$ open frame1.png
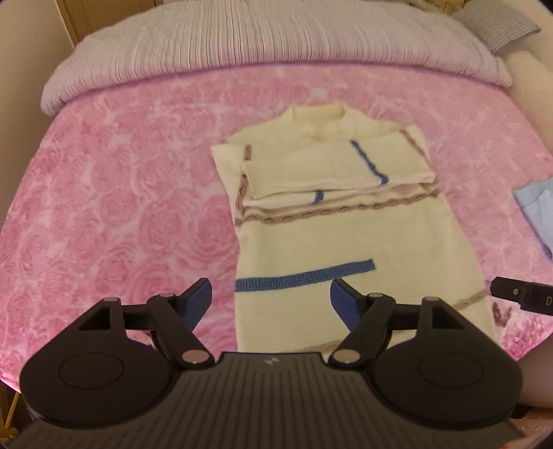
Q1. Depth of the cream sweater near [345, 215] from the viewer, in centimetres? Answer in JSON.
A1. {"estimate_cm": 42.8}

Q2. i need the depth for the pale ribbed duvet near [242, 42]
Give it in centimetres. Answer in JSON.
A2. {"estimate_cm": 63.6}

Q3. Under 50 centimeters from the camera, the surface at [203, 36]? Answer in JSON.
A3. {"estimate": false}

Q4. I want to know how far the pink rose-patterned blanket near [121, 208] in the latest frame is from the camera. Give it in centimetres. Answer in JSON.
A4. {"estimate_cm": 46.1}

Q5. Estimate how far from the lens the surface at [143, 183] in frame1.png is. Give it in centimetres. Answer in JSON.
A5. {"estimate_cm": 49.0}

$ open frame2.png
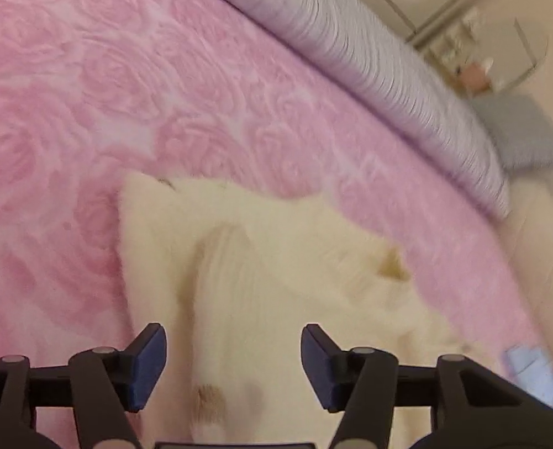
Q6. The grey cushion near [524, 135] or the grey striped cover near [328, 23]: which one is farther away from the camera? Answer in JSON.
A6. {"estimate": "grey cushion"}

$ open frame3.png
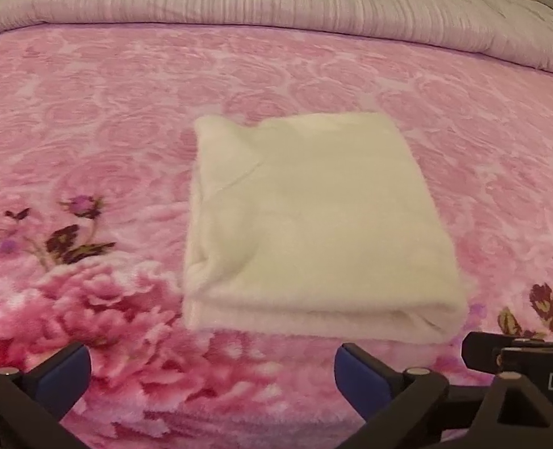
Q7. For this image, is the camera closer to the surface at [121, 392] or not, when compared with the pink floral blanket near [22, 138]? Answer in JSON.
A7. {"estimate": true}

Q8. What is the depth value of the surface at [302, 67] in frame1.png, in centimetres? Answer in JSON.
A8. {"estimate_cm": 67.9}

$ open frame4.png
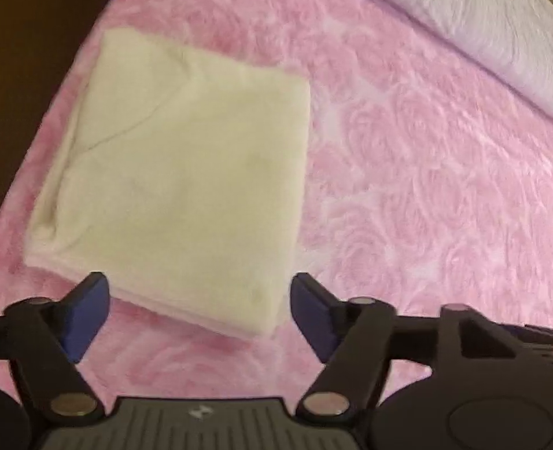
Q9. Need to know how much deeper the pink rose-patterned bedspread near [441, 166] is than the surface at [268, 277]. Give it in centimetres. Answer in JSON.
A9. {"estimate_cm": 26.5}

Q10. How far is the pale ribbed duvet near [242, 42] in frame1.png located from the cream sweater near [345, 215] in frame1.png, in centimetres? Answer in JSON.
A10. {"estimate_cm": 60.9}

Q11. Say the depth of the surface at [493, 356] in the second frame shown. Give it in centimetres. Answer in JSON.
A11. {"estimate_cm": 63.2}

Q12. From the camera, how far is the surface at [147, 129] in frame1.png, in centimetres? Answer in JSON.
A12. {"estimate_cm": 57.5}

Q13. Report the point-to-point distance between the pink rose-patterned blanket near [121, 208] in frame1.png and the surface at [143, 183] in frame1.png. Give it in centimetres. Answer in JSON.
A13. {"estimate_cm": 7.1}

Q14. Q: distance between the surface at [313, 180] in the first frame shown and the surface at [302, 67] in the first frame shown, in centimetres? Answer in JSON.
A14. {"estimate_cm": 46.0}

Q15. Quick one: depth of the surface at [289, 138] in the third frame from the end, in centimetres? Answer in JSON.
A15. {"estimate_cm": 49.5}

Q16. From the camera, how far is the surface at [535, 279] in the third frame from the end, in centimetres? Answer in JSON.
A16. {"estimate_cm": 112.3}

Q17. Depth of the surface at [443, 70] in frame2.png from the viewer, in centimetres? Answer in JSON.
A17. {"estimate_cm": 193.4}

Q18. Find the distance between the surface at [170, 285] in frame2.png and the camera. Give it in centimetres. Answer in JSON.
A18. {"estimate_cm": 21.5}

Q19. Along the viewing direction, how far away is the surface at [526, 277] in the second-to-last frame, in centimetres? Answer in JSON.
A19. {"estimate_cm": 38.2}

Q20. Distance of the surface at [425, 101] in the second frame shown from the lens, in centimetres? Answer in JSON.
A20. {"estimate_cm": 94.1}

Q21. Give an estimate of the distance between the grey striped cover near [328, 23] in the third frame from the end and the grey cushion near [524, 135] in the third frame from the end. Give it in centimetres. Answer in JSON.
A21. {"estimate_cm": 95.8}

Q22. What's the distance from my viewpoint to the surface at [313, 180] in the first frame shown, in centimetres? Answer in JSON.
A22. {"estimate_cm": 44.4}

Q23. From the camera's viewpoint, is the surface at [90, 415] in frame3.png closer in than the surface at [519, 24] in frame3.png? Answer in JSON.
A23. {"estimate": true}

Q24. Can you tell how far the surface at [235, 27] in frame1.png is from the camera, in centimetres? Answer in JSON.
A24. {"estimate_cm": 64.5}

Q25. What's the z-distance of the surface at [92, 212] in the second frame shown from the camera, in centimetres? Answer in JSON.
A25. {"estimate_cm": 22.1}

